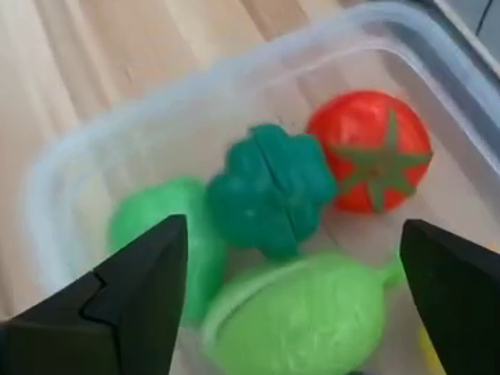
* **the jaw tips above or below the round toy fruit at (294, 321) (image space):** above
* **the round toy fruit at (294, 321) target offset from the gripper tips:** right 0.5 cm, then down 5.2 cm, then forward 3.1 cm
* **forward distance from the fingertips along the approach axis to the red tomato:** 7.6 cm
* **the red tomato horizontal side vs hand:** right
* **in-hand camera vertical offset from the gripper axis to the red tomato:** up 0.6 cm
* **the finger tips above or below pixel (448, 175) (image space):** below
